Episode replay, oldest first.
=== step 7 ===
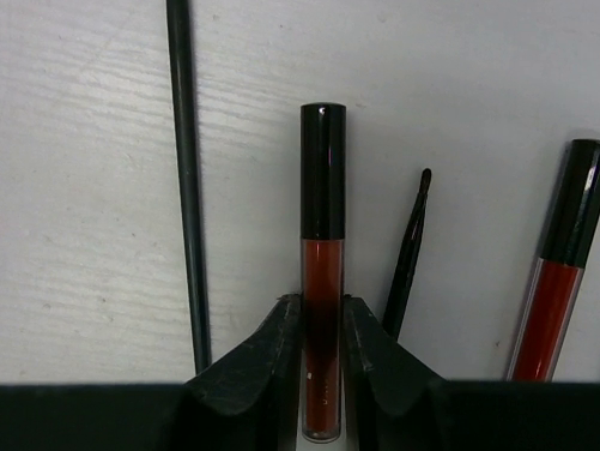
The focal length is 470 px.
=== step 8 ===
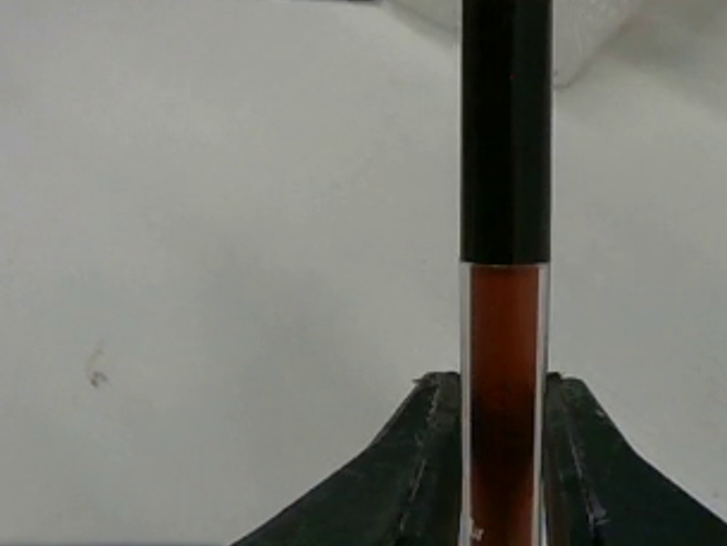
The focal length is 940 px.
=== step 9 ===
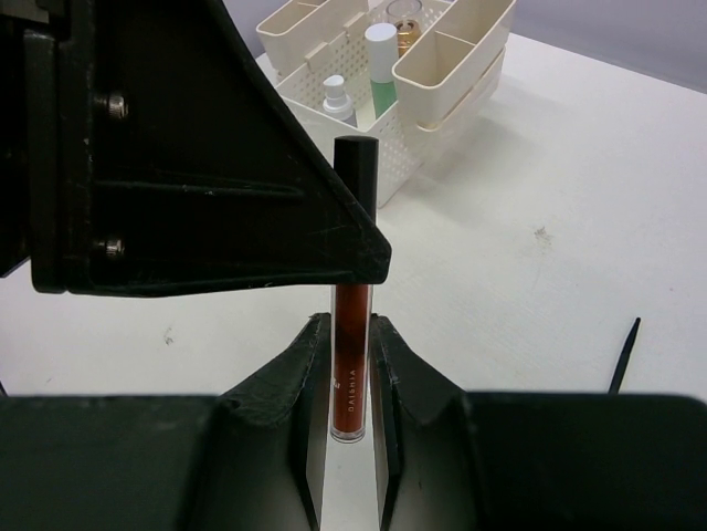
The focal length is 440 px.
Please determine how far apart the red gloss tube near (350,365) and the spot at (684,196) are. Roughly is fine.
40 cm
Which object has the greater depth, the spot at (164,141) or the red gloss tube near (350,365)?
the red gloss tube near (350,365)
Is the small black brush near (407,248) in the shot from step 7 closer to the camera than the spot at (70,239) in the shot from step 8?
yes
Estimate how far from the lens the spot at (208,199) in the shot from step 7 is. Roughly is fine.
14 cm
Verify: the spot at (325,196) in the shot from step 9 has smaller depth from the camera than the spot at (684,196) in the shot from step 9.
yes
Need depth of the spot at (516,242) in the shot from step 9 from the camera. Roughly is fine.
39 cm
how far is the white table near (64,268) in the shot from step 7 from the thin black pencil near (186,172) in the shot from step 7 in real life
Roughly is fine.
5 cm
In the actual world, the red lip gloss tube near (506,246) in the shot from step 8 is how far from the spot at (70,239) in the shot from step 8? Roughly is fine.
36 cm
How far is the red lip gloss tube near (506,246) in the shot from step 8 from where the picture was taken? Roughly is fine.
13 cm
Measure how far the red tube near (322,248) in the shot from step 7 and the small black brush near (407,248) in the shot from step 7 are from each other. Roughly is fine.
3 cm
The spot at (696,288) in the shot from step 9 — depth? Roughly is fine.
34 cm
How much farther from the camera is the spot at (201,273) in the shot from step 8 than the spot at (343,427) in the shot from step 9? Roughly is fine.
27 cm
